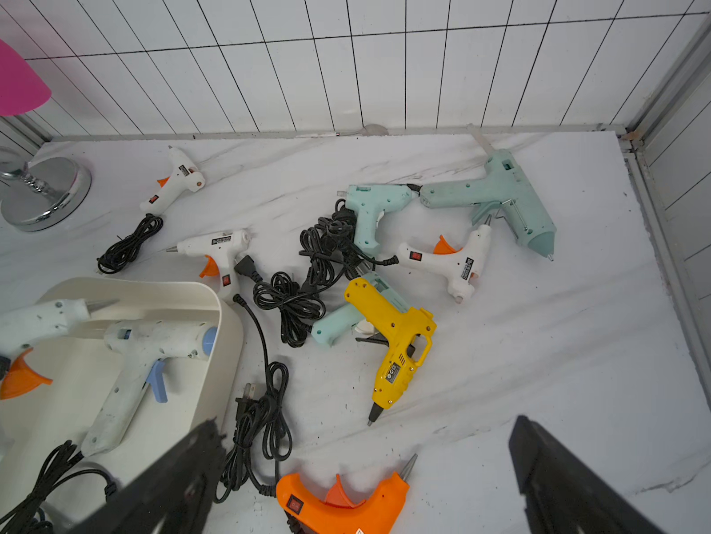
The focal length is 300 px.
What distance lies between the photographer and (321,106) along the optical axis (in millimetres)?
539

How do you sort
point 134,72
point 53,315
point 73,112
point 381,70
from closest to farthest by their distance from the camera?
point 53,315, point 381,70, point 134,72, point 73,112

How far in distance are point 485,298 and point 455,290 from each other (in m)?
0.047

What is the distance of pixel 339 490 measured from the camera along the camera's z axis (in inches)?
11.96

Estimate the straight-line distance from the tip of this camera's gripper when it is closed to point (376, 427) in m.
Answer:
0.267

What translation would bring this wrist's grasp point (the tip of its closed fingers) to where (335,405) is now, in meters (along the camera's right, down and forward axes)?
(-0.028, 0.100, 0.256)

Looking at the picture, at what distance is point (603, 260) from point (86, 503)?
67.5 centimetres

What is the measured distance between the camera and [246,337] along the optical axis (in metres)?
0.405

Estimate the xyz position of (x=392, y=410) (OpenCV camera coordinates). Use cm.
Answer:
(4.2, 15.2, 33.8)

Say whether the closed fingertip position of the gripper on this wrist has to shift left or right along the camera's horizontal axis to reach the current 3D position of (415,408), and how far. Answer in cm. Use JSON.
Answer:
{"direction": "right", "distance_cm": 6.4}

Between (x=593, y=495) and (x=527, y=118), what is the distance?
1.827 feet

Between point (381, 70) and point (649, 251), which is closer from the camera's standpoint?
point (649, 251)

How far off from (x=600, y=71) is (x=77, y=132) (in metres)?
0.970

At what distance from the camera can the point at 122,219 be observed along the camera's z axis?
53.7 centimetres

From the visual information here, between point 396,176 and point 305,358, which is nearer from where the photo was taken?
point 305,358

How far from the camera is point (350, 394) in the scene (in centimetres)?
35.4

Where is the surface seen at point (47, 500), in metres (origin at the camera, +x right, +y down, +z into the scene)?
(-0.341, 0.242, 0.349)

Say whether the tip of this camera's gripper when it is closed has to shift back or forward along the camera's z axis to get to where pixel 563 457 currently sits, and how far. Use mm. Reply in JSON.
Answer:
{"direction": "back", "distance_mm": 22}

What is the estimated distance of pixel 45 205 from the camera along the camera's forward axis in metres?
0.553

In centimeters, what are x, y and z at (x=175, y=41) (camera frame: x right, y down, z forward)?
(-28.7, -33.7, 49.3)

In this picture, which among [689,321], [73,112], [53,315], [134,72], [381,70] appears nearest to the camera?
[53,315]

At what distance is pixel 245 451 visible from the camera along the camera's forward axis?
0.326 metres

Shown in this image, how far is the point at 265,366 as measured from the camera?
1.205 feet

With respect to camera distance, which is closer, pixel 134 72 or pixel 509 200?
pixel 509 200

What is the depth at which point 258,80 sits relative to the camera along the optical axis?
0.524 meters

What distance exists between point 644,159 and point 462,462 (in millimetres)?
517

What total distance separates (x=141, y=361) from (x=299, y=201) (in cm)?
29.1
